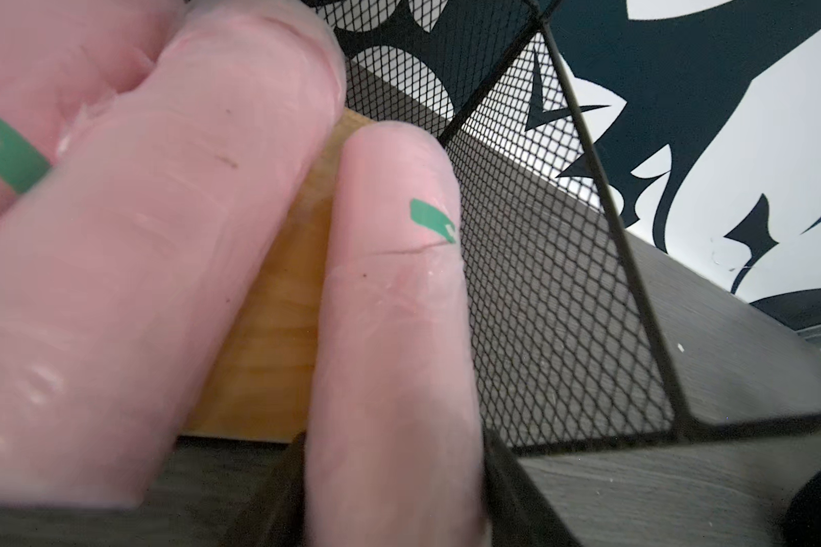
> What lateral offset separates the pink roll at (55, 346) from the gripper's fingertips? Reply in plain English.
The left/right displacement of the pink roll at (55, 346) relative to the tool tip is 2.1 inches to the left.
> What's the vertical misalignment between the gripper heading and the pink roll at (55, 346), seen in the wrist cam? Reply in plain English.
In the gripper frame, the vertical correction needed to align with the pink roll at (55, 346) is 2.0 inches up.
> i need the depth for the pink roll at (55, 346)
Reply in plain English.
Seen from the camera, the pink roll at (55, 346) lies at a depth of 2.2 inches.
